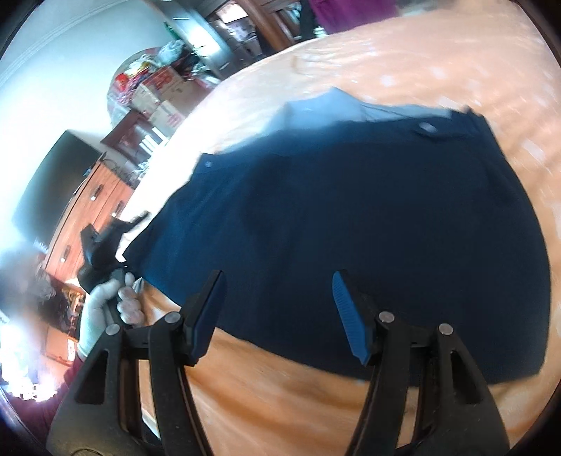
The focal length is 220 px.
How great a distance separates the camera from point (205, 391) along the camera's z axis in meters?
0.16

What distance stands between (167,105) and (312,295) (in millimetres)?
1956

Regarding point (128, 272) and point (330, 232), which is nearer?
point (330, 232)

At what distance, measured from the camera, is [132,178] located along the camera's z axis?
4.833 feet

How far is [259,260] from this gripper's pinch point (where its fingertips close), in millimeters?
76

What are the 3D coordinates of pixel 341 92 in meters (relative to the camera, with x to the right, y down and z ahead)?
(0.110, -0.236, 0.315)

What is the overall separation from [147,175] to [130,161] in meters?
1.03

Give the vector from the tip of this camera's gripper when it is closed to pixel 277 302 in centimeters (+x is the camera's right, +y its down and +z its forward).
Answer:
(-0.1, 2.6, 4.2)

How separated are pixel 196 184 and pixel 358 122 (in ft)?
0.98

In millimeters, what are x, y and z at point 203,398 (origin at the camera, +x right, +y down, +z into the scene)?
(-74, 171, 157)

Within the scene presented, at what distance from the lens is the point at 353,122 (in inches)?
10.22

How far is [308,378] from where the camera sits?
0.450ft

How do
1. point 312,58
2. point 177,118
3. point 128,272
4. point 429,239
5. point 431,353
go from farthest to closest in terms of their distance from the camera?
point 177,118 > point 312,58 > point 128,272 > point 429,239 > point 431,353

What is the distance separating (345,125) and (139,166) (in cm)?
190.0

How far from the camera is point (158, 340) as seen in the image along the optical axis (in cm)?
6.0

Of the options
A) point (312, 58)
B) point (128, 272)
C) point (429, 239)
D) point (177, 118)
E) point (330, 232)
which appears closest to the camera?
point (429, 239)

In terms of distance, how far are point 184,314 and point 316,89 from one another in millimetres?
497

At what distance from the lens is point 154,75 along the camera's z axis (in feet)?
4.59

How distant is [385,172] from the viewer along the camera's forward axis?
18.8 centimetres

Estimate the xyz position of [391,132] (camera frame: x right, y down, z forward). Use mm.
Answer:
(133, -112, 213)

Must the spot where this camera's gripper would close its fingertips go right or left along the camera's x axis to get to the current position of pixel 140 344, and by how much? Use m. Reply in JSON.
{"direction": "left", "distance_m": 0.055}

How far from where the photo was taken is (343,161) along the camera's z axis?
0.743 ft

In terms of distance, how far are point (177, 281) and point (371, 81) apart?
0.47m

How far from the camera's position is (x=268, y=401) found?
5.45 inches

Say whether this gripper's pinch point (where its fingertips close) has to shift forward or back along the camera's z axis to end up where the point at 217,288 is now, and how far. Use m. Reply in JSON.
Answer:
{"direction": "back", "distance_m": 0.028}

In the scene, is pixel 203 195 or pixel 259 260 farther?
pixel 203 195
